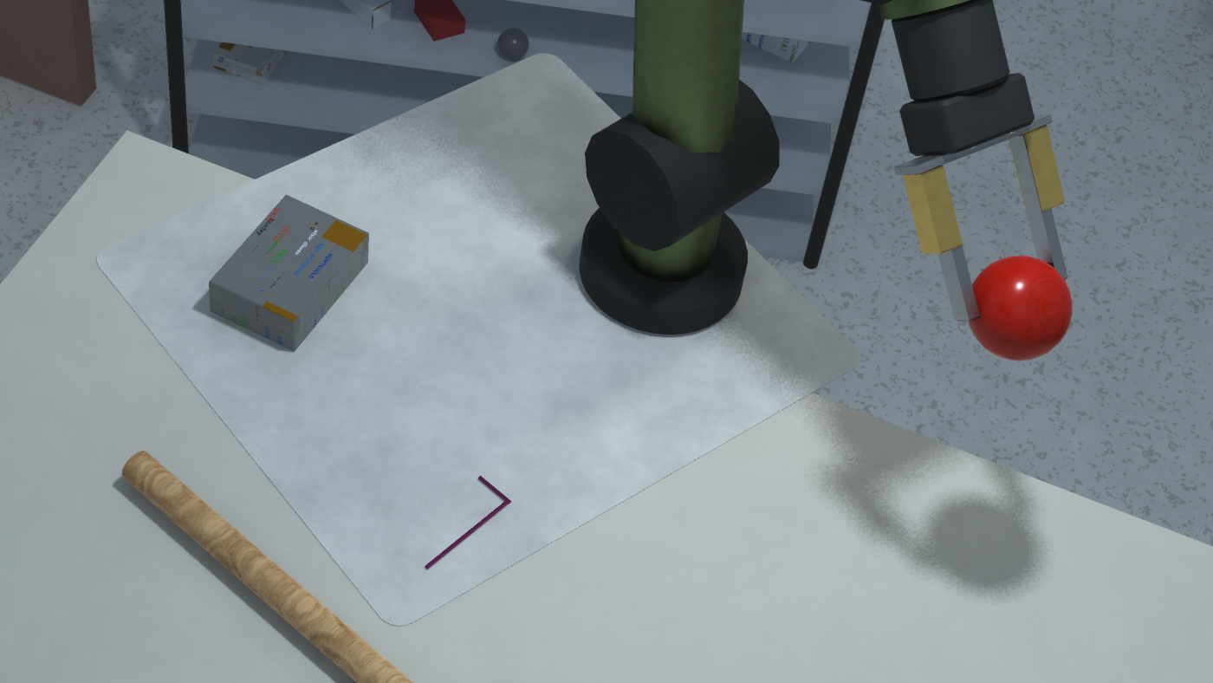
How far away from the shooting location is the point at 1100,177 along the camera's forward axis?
313.8 cm

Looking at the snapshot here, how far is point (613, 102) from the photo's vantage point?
292.3 centimetres

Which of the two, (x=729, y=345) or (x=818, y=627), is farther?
(x=729, y=345)

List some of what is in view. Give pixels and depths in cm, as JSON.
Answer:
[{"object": "box", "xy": [288, 272], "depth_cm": 168.6}]

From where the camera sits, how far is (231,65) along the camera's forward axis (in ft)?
9.409

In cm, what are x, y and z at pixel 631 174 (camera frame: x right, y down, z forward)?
(1.8, -12.4, 163.6)

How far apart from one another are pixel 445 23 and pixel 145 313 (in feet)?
3.754

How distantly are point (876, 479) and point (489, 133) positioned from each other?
456 mm

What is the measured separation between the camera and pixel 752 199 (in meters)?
3.019

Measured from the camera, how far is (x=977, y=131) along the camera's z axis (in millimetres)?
1420

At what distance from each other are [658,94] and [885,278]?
1419 millimetres

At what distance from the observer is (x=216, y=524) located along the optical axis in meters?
1.545

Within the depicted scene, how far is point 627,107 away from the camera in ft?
9.580

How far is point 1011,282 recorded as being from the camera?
1.439 m

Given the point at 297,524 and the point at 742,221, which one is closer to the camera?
the point at 297,524

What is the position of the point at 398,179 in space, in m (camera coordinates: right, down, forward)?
(-0.171, -0.133, 1.812)

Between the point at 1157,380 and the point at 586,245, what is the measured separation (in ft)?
4.541

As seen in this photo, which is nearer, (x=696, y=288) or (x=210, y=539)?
(x=210, y=539)
